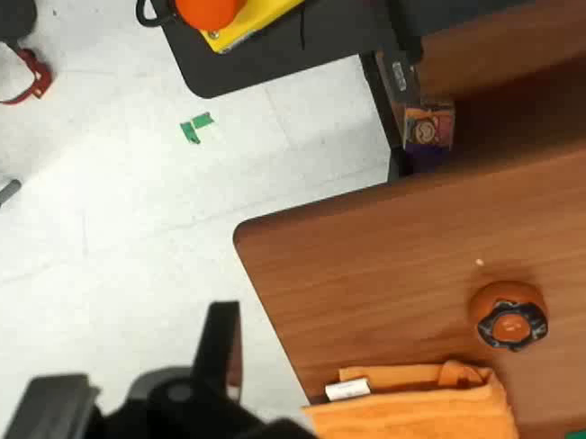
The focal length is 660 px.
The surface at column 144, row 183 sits 1.51 m from the camera.
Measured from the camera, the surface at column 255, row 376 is 1.78 m away.
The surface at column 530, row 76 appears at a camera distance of 1.12 m.
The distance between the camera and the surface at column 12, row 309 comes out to 1.79 m.
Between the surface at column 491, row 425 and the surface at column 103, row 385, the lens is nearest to the surface at column 491, row 425.
